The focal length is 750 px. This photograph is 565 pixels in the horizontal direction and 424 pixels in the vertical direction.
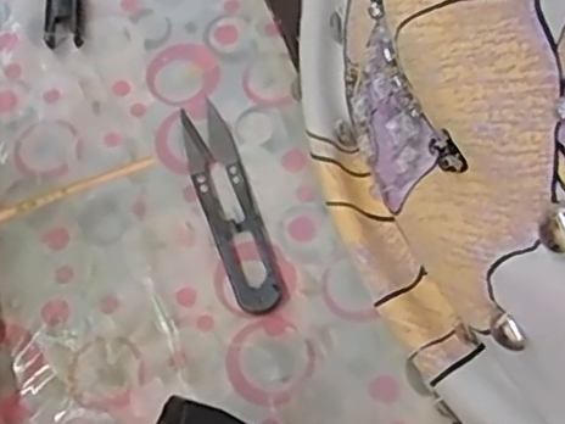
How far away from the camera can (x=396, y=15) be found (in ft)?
0.79

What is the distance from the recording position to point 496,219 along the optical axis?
219 mm

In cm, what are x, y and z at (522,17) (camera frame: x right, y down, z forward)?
(6.4, -5.2, 20.0)

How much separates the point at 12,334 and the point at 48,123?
0.10 metres

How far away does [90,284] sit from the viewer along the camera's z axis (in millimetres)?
320

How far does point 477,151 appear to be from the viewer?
0.714ft

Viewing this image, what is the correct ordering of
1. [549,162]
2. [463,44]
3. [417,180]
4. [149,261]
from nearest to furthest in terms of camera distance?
1. [549,162]
2. [463,44]
3. [417,180]
4. [149,261]

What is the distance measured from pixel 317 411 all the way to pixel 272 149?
11.8 centimetres

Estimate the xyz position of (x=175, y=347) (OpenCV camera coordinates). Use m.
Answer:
(-0.044, 0.056, 0.309)

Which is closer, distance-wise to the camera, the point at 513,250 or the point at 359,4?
the point at 513,250

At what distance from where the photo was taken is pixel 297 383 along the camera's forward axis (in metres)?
0.30

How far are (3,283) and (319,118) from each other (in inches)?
6.04

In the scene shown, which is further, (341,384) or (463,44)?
(341,384)

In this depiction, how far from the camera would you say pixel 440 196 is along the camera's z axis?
24.4 cm

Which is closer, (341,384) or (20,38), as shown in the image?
(341,384)

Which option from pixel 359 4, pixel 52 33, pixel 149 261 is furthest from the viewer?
pixel 52 33

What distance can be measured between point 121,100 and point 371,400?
0.18m

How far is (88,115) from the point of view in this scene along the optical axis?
13.71 inches

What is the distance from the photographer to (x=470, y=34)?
21.4 centimetres

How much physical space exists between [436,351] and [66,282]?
15.7 centimetres

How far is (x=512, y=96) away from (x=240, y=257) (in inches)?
6.06

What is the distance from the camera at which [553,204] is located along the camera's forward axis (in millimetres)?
191

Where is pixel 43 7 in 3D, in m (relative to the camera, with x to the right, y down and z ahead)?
(-0.118, -0.101, 0.368)
